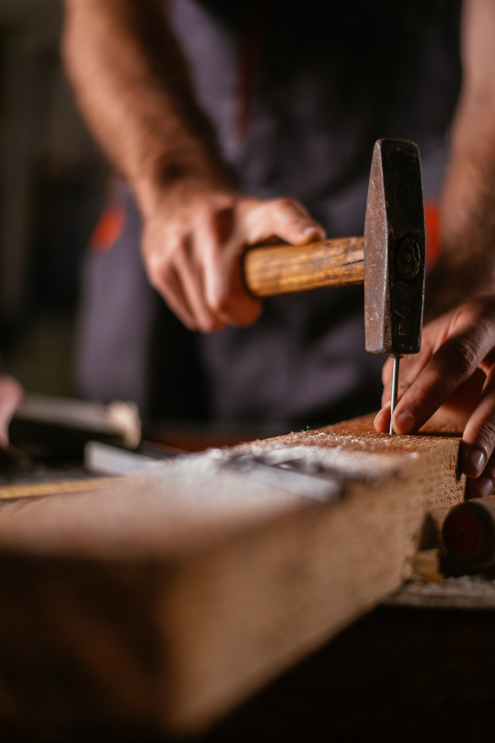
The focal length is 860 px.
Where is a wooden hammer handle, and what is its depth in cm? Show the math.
Position in the image: (303, 266)
Edges: (244, 274), (362, 259)
Span in pixels = √((362 − 244)² + (274 − 259)²) = 119 px
True span ≈ 7.0 cm
Depth = focal length × true span ÷ span in pixels = 860 × 7.0 ÷ 119 = 50.6 cm
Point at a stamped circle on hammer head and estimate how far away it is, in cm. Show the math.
Position in the image: (407, 258)
Edges: (406, 280), (407, 234)
Span in pixels = √((407 − 406)² + (280 − 234)²) = 46 px
True span ≈ 2.2 cm
Depth = focal length × true span ÷ span in pixels = 860 × 2.2 ÷ 46 = 41.1 cm
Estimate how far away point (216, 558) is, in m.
0.29
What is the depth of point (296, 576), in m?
0.31
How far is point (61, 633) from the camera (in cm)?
28.8
